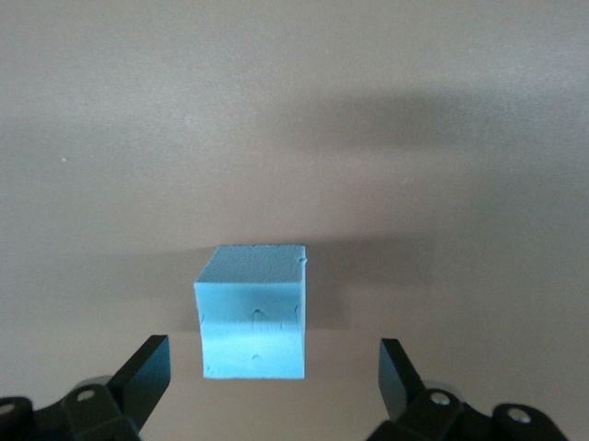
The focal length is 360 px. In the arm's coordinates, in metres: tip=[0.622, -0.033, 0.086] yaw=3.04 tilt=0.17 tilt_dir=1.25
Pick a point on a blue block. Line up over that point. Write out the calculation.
Blue block: pixel (252, 311)
Going straight down, the gripper lands at: (280, 326)
Gap right in the picture ≈ -0.015 m
Gap up in the picture ≈ 0.009 m
Picture right, in the arm's axes = (cos(yaw), sin(yaw)) = (cos(3.04), sin(3.04)) = (-0.995, 0.101)
Picture up, in the arm's axes = (-sin(yaw), cos(yaw)) = (-0.101, -0.995)
Move = gap right × picture right + gap up × picture up = -0.015 × (-0.995, 0.101) + 0.009 × (-0.101, -0.995) = (0.014, -0.010) m
Target = tip + move = (0.622, -0.033) + (0.014, -0.010) = (0.636, -0.043) m
Length of the move = √(0.014² + (-0.010)²) = 0.017 m
Lined up before the move (within 0.02 m)? 0.017 < 0.02, so yes
